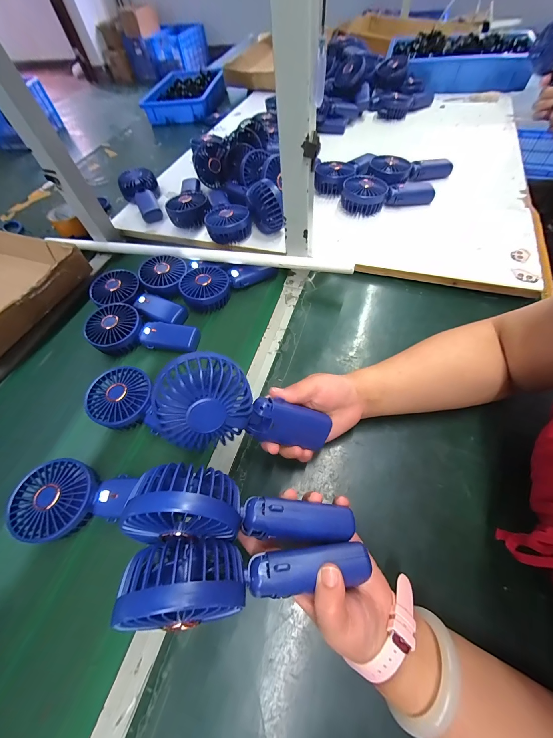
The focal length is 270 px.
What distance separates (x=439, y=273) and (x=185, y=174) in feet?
2.073

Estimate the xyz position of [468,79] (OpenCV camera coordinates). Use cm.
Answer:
(56.1, -84.5, 80.3)

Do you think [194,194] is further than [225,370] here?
Yes

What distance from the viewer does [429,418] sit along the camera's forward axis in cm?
35.7

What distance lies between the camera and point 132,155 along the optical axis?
3.187ft

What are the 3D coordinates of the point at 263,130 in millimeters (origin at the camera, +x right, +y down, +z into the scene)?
(-32, -566, 653)

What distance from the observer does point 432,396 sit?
0.332 m

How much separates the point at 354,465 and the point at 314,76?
0.429 metres

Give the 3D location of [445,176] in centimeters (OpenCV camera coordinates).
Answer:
(35.9, -40.9, 58.6)

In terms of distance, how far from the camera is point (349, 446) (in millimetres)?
351

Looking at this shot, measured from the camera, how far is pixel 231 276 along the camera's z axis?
0.501m

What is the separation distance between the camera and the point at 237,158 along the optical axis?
577 millimetres

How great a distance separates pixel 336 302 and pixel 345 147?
0.576 m

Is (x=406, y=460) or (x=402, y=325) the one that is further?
(x=402, y=325)

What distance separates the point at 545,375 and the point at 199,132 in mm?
1195

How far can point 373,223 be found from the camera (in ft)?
1.785

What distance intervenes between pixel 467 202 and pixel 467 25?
1048 millimetres

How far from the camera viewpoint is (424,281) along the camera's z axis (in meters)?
0.473

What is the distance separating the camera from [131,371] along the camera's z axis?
0.402 meters

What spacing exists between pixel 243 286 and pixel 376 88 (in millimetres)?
830

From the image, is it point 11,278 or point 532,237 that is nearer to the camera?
point 532,237

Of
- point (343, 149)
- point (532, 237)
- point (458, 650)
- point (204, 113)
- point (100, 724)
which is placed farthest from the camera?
point (204, 113)

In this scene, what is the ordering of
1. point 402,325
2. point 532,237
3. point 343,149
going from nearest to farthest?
point 402,325
point 532,237
point 343,149
